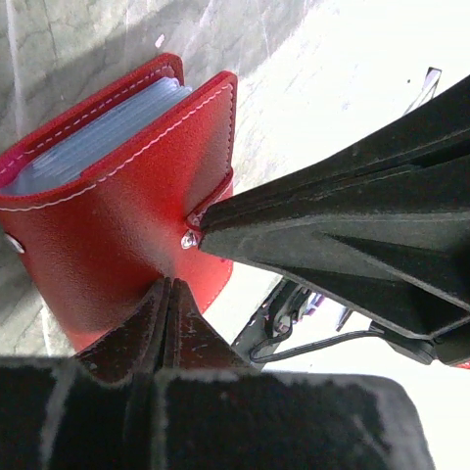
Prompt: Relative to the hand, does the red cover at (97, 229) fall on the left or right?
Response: I'm going with left.

